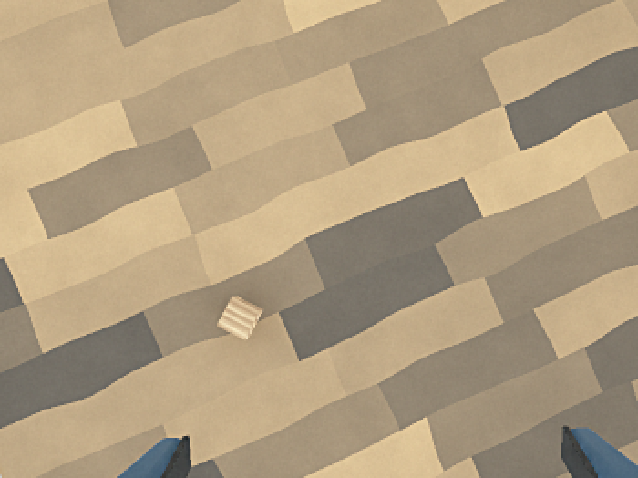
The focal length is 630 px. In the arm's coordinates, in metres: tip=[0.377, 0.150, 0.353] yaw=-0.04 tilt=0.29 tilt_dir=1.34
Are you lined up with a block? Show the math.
Block: pixel (239, 318)
Spot straight below the gripper: (350, 340)
Error right in the picture ≈ -0.074 m
Error up in the picture ≈ 0.018 m
Picture right, in the arm's axes = (cos(yaw), sin(yaw)) = (cos(-0.04), sin(-0.04)) = (0.999, -0.040)
Picture up, in the arm's axes = (-sin(yaw), cos(yaw)) = (0.040, 0.999)
Move = error right × picture right + error up × picture up = -0.074 × (0.999, -0.040) + 0.018 × (0.040, 0.999) = (-0.073, 0.021) m
New position = tip + move = (0.377, 0.150) + (-0.073, 0.021) = (0.304, 0.171) m
Distance to move = √((-0.073)² + 0.021²) = 0.076 m
Lined up (within 0.02 m)? 0.076 ≥ 0.02, so no
